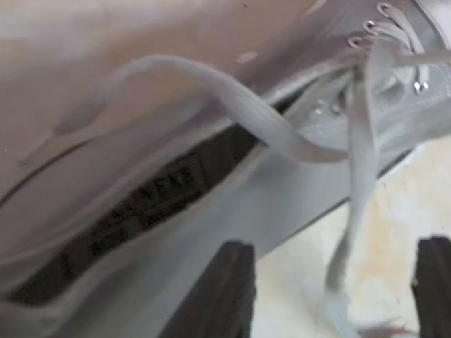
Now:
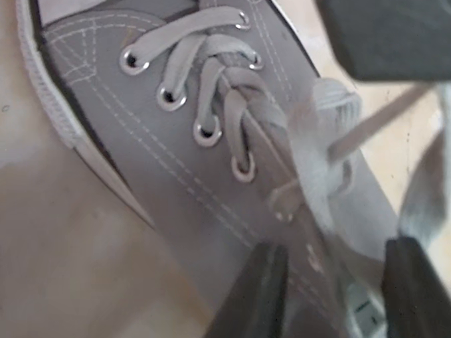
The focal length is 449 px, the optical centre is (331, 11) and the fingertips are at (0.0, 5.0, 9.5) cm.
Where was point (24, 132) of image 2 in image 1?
[43, 16]
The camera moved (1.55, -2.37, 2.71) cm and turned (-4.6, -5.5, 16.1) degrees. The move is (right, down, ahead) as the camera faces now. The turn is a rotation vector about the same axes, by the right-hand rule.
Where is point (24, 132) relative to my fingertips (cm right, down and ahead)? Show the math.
In image 1: (43, 16)
Lens distortion: small
With the camera's turn undone = (43, 16) rotated by (4.6, 5.5, -16.1) degrees = (108, 50)
Disparity in x = 108 - 24 = 84 px
Pixels from centre = 108 - 331 = -223 px
Depth = (focal length * move right - pixels from centre * move ahead) / disparity = (449 * 1.55 - (-223) * 2.71) / 84 = (695.95 - (-604.33)) / 84 = 1300.28 / 84 = 15.5 cm
Right of the camera ≈ -10.6 cm
Down from the camera ≈ 3.9 cm
From the fingertips = (right, down, depth) - fingertips = (-10.6, 3.9, 15.5) - (0.0, 5.0, 9.5) = (-10.6, -1.1, 6.0) cm
Between the fingers? no
